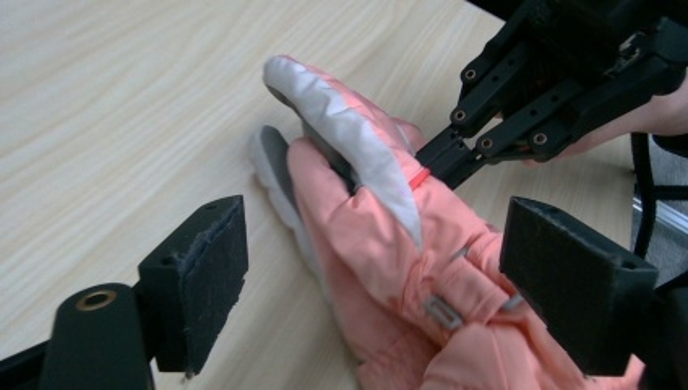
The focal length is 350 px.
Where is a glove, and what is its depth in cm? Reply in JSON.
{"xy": [440, 330], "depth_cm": 14.4}
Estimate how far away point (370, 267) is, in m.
0.15
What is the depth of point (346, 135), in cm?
16.1
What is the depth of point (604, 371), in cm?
6.6
